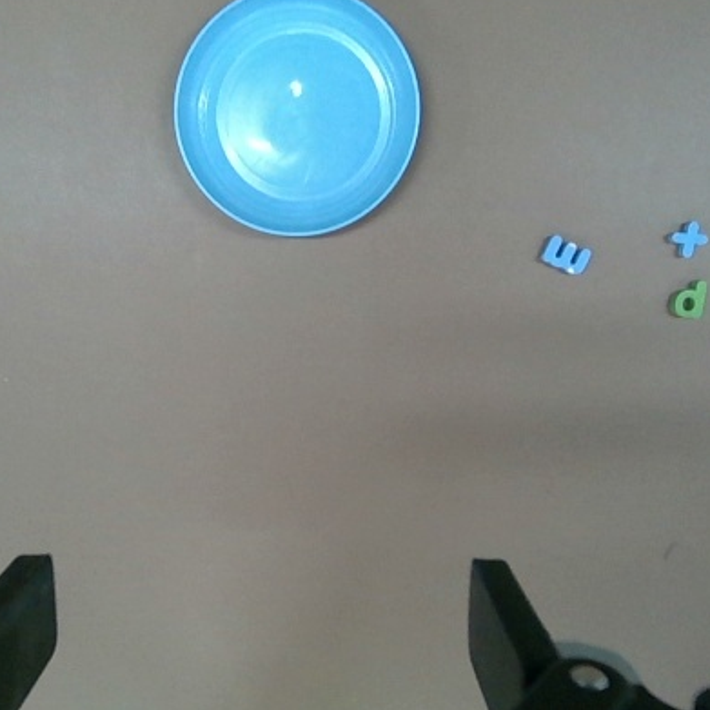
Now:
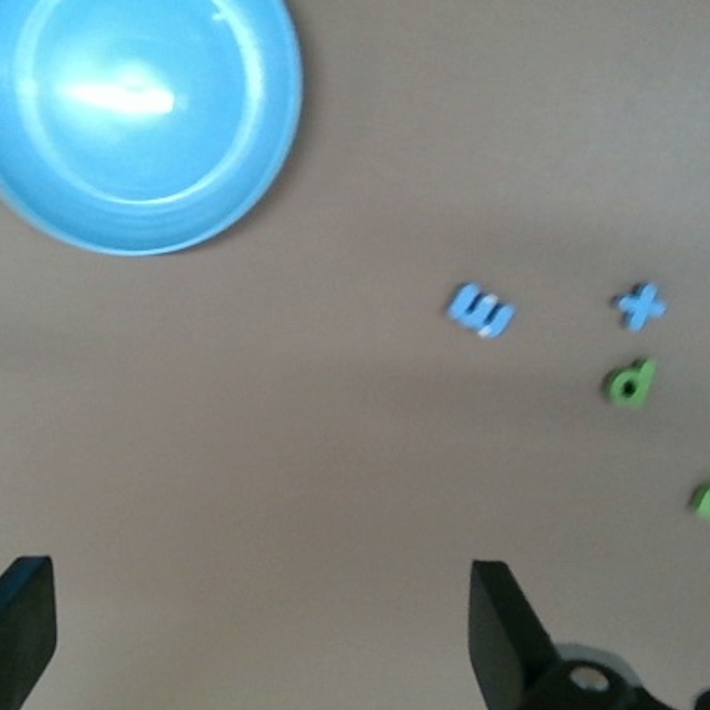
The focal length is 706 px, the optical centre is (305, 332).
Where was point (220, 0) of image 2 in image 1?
[357, 50]
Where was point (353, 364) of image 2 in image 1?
[472, 306]
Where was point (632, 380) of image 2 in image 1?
[690, 298]
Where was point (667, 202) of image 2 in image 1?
[697, 158]
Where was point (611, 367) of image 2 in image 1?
[672, 289]
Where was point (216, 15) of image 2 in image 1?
[354, 60]
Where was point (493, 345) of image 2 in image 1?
[578, 280]
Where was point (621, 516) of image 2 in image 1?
[697, 410]
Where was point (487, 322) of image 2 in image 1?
[572, 263]
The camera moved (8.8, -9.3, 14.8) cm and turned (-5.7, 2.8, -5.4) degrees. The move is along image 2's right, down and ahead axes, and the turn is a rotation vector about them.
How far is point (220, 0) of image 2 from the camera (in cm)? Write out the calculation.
Match in image 1: (357, 50)
Lens distortion: small
With the camera's turn undone = (357, 50) rotated by (5.7, -2.8, 5.4) degrees = (355, -29)
Parallax in x = 355 - 220 = 135 px
Pixels from centre = 355 - 305 = 50 px
Depth = (focal length · move right - pixels from centre · move ahead) / parallax = (706 · 8.8 - 50 · 14.8) / 135 = (6212.8 - 740) / 135 = 5472.8 / 135 = 40.5 cm
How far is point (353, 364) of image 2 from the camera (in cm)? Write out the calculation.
Match in image 1: (472, 306)
Lens distortion: small
With the camera's turn undone = (472, 306) rotated by (5.7, -2.8, 5.4) degrees = (442, 250)
Parallax in y = 250 - 364 = -114 px
Pixels from centre = 250 - 332 = -82 px
Depth = (focal length · move down - pixels from centre · move ahead) / parallax = (706 · (-9.3) - (-82) · 14.8) / (-114) = (-6565.8 - (-1213.6)) / (-114) = -5352.2 / (-114) = 46.9 cm
